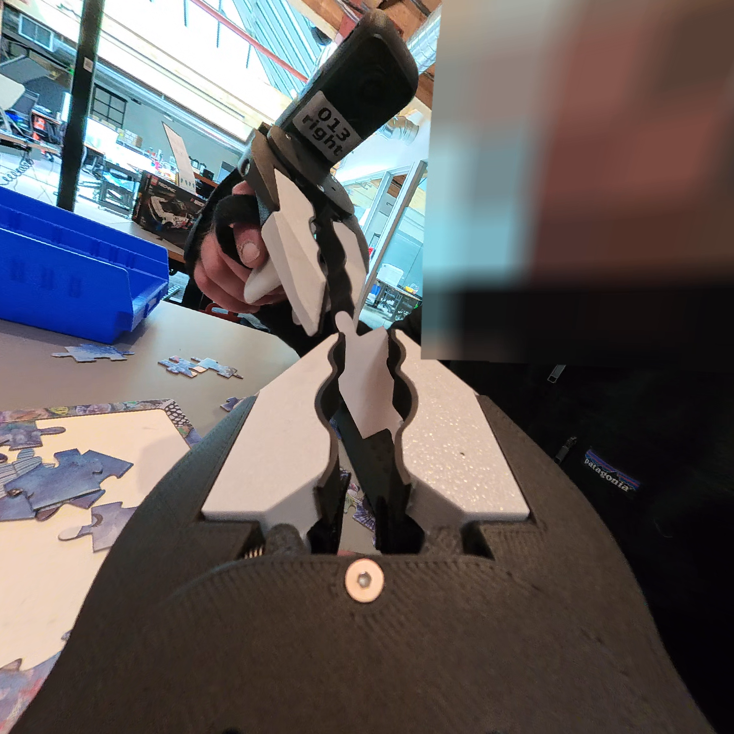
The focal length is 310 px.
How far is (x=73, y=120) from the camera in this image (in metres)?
1.021

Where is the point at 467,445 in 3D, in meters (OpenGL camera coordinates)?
(0.025, -0.020, -0.078)

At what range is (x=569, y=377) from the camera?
0.300 m

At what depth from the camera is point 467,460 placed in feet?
0.242

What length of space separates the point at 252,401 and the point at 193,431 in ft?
0.884

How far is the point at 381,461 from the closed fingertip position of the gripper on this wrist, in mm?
263

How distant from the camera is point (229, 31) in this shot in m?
4.697

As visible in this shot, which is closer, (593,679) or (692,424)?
(593,679)

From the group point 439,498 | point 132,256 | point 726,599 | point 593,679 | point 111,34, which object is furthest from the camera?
point 111,34

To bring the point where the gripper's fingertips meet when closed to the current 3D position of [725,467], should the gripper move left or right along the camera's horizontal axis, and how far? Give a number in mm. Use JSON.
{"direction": "right", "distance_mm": 241}

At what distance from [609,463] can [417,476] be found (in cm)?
27.5

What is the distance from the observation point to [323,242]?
7.65 inches

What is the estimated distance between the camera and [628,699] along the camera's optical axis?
0.038 m

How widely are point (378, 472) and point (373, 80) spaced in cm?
34.0

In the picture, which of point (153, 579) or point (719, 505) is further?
point (719, 505)

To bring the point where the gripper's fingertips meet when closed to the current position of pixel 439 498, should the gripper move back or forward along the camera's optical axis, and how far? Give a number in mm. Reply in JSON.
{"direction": "back", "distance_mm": 86}

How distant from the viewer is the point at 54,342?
1.129 ft

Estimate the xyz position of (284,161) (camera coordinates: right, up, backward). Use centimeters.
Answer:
(-4.9, 12.2, -18.3)

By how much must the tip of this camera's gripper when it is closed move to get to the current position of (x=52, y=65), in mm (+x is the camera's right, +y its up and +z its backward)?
(-4512, 4310, -4267)

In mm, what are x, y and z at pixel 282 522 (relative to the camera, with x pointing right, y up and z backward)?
(-18, -32, -64)

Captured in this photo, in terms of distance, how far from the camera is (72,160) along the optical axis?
41.99 inches

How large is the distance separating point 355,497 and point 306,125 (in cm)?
32.9

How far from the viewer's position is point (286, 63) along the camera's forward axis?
14.719 feet

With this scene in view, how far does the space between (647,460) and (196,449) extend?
31.1 cm

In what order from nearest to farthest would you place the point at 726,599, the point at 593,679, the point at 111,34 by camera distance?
1. the point at 593,679
2. the point at 726,599
3. the point at 111,34

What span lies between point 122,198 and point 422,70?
456.6 centimetres
